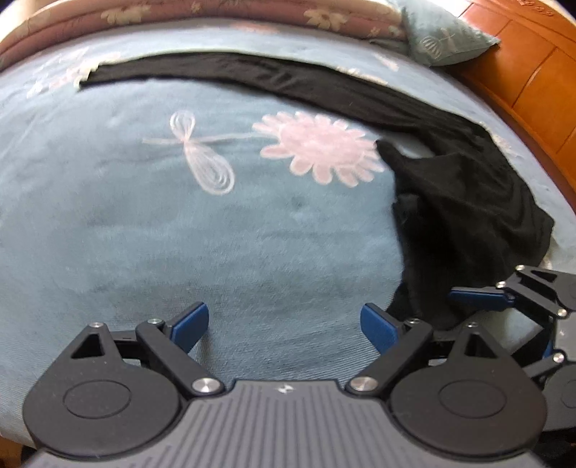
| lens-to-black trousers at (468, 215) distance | 21.3 cm. |
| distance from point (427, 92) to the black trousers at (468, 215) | 52.1 cm. |
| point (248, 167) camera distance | 23.7 cm. |
